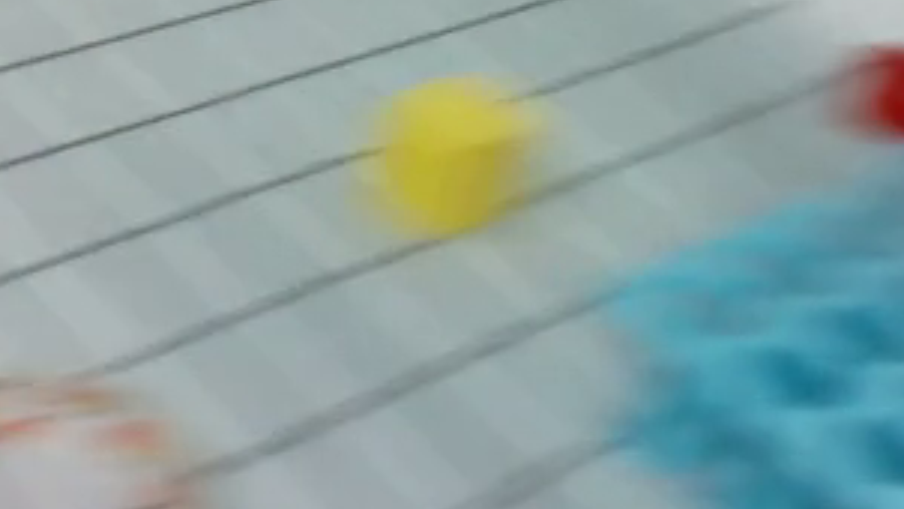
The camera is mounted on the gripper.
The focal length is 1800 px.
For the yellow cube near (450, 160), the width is 4.7 cm.
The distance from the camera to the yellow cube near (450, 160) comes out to 53.9 cm.
